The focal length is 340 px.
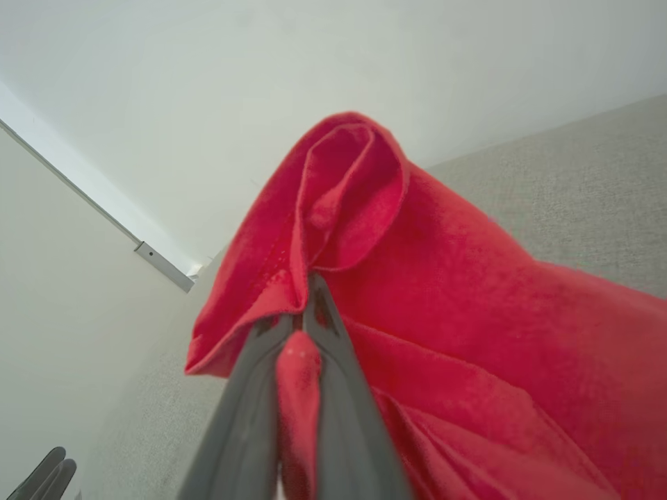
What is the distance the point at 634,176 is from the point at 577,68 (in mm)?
273

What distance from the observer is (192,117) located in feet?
2.235

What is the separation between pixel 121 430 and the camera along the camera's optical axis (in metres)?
0.402

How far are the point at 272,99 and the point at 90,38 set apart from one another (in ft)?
1.242

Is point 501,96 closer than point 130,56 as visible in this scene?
Yes

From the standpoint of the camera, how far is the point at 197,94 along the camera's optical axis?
64.1cm

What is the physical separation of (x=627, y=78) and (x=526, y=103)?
0.103 m

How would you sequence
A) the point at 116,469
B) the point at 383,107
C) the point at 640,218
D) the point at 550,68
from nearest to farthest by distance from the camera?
the point at 640,218, the point at 116,469, the point at 550,68, the point at 383,107

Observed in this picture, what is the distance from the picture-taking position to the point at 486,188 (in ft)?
1.000

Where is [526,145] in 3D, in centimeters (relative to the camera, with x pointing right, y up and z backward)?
(17.7, 9.6, -32.9)

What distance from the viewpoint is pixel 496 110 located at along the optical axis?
0.483 metres

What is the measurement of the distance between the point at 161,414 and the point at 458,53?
569 millimetres

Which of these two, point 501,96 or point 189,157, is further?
point 189,157

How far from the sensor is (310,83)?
55.2cm

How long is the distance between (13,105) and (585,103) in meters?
1.003

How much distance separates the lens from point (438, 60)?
1.539 feet

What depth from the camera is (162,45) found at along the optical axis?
59.4 cm

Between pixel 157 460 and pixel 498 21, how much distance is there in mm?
608

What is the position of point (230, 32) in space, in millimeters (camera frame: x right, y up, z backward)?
(-160, 338, -541)

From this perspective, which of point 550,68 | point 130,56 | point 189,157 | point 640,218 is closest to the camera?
point 640,218

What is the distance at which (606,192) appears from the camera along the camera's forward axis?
22.6cm

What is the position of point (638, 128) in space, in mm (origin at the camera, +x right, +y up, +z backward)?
(221, 88, -258)
